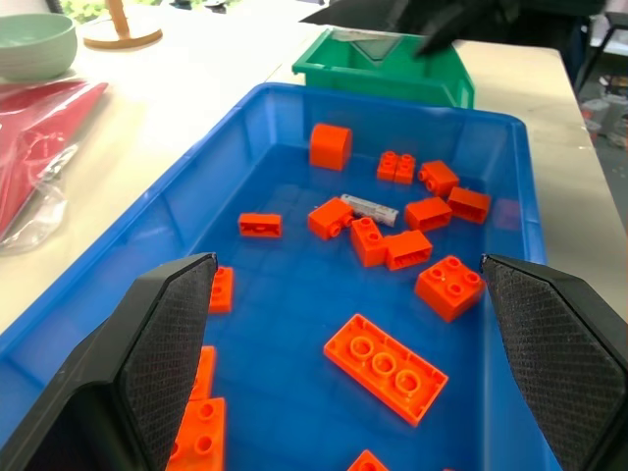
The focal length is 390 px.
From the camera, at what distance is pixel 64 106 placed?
1.331 ft

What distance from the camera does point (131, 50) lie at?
596 millimetres

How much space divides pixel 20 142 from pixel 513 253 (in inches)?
15.84

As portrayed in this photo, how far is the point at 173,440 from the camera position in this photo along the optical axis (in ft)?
0.235

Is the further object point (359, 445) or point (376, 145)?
point (376, 145)

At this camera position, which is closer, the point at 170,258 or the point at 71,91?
the point at 170,258

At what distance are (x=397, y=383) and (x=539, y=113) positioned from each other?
1.375 ft

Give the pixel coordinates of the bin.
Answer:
[347, 265]

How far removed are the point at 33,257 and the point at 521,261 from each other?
32.0 centimetres

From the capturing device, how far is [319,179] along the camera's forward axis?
13.28 inches

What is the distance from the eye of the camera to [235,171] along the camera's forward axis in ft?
1.043

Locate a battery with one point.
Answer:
(372,207)

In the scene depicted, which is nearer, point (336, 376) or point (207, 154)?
point (336, 376)

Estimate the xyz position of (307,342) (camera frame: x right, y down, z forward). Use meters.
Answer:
(-0.003, 0.061, 0.225)

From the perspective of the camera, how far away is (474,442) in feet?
0.607

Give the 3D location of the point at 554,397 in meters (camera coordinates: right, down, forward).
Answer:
(0.046, 0.030, 0.072)

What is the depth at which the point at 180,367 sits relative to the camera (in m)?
0.075

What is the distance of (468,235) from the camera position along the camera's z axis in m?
0.285

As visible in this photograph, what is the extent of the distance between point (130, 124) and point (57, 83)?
12.4 centimetres
